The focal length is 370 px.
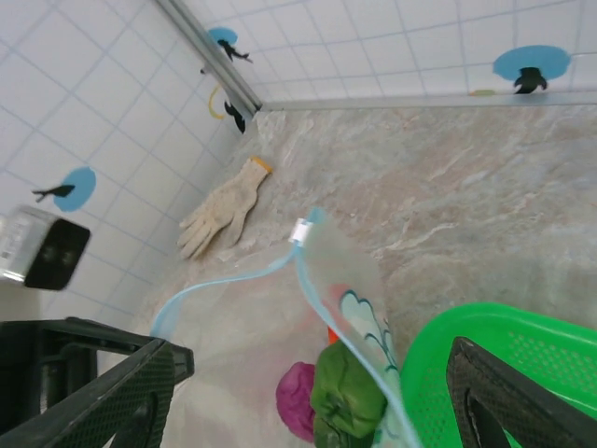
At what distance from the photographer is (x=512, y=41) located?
1.543 feet

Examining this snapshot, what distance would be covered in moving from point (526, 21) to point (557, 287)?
32.0 centimetres

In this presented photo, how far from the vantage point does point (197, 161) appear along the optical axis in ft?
2.619

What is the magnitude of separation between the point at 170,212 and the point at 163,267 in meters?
0.124

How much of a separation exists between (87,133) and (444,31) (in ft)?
1.937

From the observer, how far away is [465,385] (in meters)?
0.084

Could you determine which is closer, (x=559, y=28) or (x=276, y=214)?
(x=559, y=28)

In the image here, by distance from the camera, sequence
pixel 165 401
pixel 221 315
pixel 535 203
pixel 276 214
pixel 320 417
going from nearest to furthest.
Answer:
pixel 165 401 → pixel 320 417 → pixel 535 203 → pixel 221 315 → pixel 276 214

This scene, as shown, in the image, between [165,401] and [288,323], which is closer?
[165,401]

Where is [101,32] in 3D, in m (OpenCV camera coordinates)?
(-0.340, -0.325, 0.610)

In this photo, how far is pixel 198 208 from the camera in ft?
2.413

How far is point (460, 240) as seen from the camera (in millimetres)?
443

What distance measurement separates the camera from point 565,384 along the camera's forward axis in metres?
0.313

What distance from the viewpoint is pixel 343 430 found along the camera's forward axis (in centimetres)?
30.6

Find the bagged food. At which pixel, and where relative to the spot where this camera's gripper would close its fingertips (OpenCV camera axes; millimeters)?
[347, 397], offset (35, 105, 199)

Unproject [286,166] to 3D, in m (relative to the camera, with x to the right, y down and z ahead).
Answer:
(-0.028, -0.107, 0.676)

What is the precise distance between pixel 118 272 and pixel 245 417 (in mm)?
404

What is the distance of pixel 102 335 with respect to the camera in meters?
0.196
